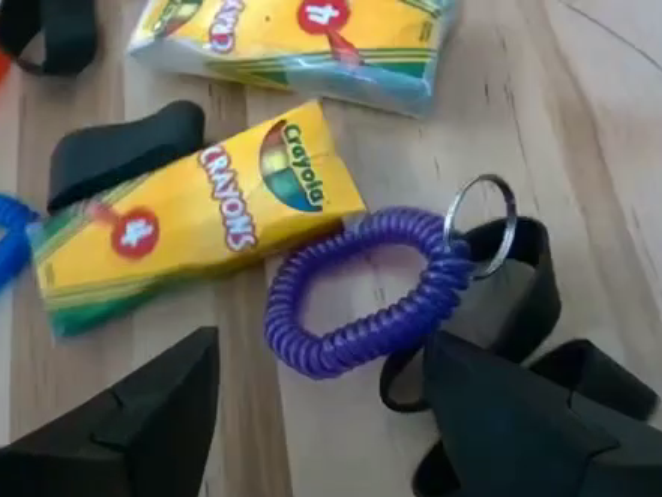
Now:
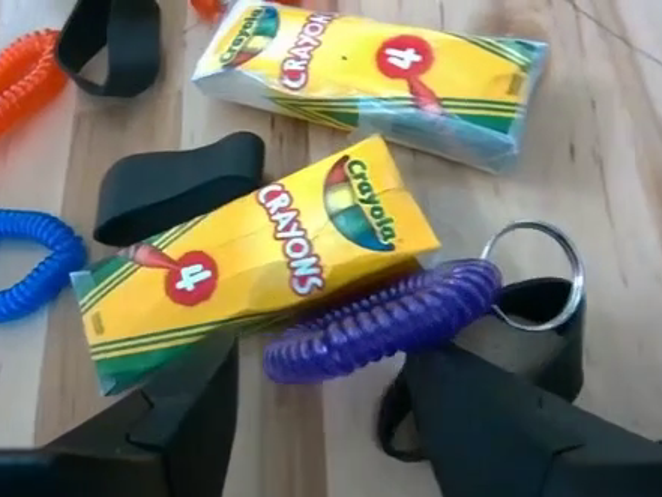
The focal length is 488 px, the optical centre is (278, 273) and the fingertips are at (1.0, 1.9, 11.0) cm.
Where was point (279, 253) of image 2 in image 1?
[217, 211]
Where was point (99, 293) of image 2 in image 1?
[52, 246]
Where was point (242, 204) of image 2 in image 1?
[184, 165]
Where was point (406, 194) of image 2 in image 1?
[336, 158]
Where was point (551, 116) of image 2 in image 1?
[464, 58]
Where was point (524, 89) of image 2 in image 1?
[435, 34]
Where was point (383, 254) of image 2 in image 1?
[311, 215]
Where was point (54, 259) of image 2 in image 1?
[12, 236]
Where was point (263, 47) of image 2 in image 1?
[192, 14]
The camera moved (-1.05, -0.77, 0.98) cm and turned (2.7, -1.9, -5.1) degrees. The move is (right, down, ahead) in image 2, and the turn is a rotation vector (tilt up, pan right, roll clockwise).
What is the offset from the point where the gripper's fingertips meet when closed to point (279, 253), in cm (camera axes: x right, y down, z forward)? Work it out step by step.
Match in image 1: (217, 211)
Lens distortion: small
Corrected for the turn = (217, 211) rotated by (-2.7, 1.9, 5.1) degrees = (238, 230)
Parallax in x = 238 − 279 = -41 px
Pixels from centre = 238 − 278 = -40 px
Depth = (focal length × move right − pixels from centre × move ahead) ÷ parallax = (488 × (-1.05) − (-40) × 0.98) ÷ (-41) = (-512.4 − (-39.2)) ÷ (-41) = -473.2 ÷ (-41) = 11.5 cm
Right of the camera = (x − centre x) × depth ÷ focal length = (279 − 278) × 11.5 ÷ 488 = 0.0 cm
Down from the camera = (y − centre y) × depth ÷ focal length = (253 − 273) × 11.5 ÷ 488 = -0.5 cm
From the fingertips = (right, down, depth) − fingertips = (0.0, -0.5, 11.5) − (1.0, 1.9, 11.0) = (-1.0, -2.4, 0.5) cm
Between the fingers? no
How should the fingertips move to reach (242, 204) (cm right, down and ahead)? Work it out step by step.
Match in image 1: (184, 165)
Lens distortion: small
Corrected for the turn = (184, 165) rotated by (-2.7, 1.9, 5.1) degrees = (210, 182)
Parallax in x = 210 − 242 = -32 px
Pixels from centre = 210 − 278 = -68 px
Depth = (focal length × move right − pixels from centre × move ahead) ÷ parallax = (488 × (-1.05) − (-68) × 0.98) ÷ (-32) = (-512.4 − (-66.64)) ÷ (-32) = -445.76 ÷ (-32) = 13.9 cm
Right of the camera = (x − centre x) × depth ÷ focal length = (242 − 278) × 13.9 ÷ 488 = -1.0 cm
Down from the camera = (y − centre y) × depth ÷ focal length = (204 − 273) × 13.9 ÷ 488 = -2.0 cm
From the fingertips = (right, down, depth) − fingertips = (-1.0, -2.0, 13.9) − (1.0, 1.9, 11.0) = (-2.0, -3.9, 2.9) cm
Between the fingers? no
